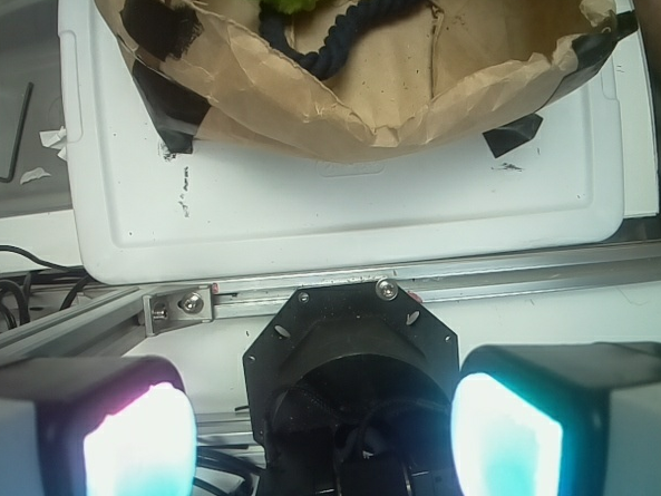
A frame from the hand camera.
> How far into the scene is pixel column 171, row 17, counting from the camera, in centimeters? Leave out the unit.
16.2
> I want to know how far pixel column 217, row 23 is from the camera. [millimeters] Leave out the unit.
155
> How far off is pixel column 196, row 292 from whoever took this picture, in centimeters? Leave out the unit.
28.8
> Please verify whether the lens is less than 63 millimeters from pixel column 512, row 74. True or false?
false
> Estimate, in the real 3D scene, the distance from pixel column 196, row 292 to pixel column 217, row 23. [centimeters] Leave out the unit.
19.7
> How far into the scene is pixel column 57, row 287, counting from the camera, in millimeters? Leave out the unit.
315
